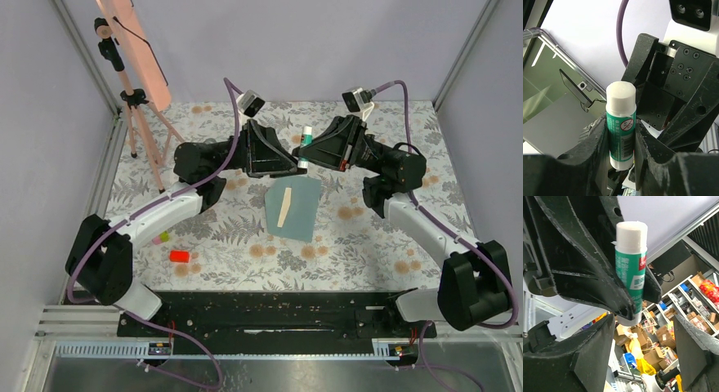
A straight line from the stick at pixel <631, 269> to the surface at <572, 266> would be 6.4 cm long.
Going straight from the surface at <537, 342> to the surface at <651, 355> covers 301.4 cm.
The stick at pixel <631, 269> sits 11.0 cm from the camera.
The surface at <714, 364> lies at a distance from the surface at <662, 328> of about 399.3 cm.
